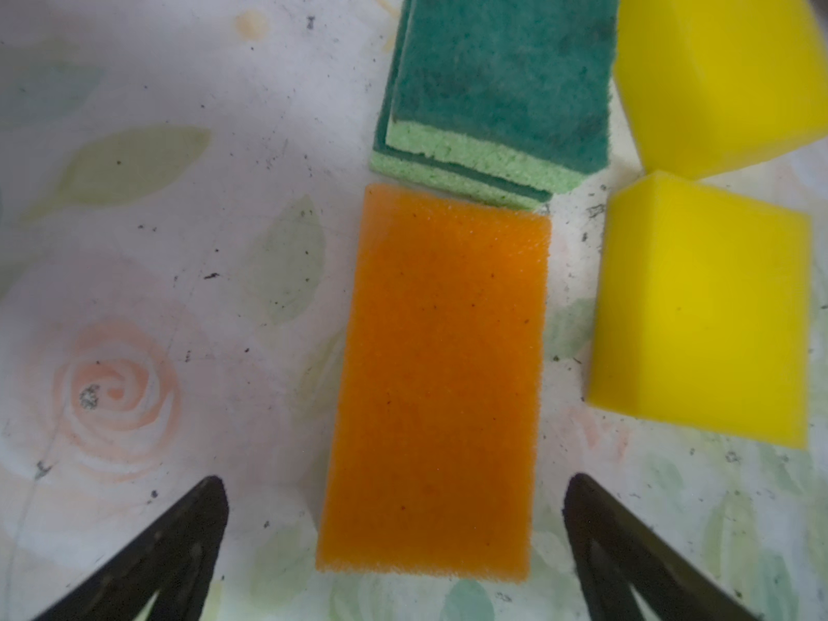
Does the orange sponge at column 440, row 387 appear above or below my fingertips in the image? In the image, the orange sponge at column 440, row 387 is above the fingertips.
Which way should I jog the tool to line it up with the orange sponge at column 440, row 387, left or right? The orange sponge at column 440, row 387? right.
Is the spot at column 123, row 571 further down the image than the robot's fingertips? Yes.
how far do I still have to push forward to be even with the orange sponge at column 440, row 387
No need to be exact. The orange sponge at column 440, row 387 is 30 millimetres ahead.
